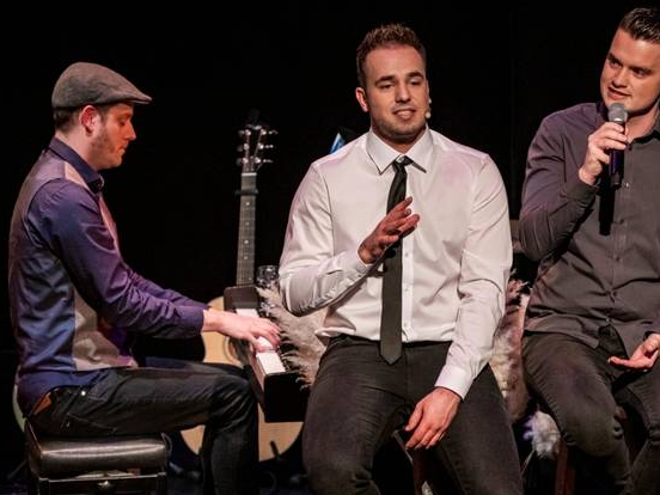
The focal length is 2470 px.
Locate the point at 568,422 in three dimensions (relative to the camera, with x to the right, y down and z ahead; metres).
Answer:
(0.69, 0.51, 7.15)

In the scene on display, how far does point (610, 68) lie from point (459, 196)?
73 centimetres

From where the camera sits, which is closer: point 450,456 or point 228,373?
point 450,456

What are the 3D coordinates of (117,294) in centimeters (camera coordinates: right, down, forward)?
(-68, 15, 790)

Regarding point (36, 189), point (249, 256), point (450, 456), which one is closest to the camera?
point (450, 456)

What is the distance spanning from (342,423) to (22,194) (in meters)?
1.82

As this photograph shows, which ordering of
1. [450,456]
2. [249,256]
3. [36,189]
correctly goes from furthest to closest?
[249,256] → [36,189] → [450,456]

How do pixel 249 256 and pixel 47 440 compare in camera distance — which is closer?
pixel 47 440

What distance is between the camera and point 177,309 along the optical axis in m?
8.24

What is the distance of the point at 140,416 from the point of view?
311 inches

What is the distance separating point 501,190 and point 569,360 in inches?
22.1

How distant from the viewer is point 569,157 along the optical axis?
7944 millimetres

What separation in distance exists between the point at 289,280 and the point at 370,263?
1.45 feet

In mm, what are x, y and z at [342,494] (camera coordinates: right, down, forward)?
(33, 658, 6582)

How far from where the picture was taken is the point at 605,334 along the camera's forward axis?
7731 millimetres

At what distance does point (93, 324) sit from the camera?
8.07 metres

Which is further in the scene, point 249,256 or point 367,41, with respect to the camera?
point 249,256

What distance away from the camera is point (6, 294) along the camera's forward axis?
37.6 ft

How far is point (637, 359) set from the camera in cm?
742

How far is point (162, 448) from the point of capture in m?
7.82

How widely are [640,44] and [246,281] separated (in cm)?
298

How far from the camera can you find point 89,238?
7800 mm

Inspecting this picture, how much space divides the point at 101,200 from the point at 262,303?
87 centimetres
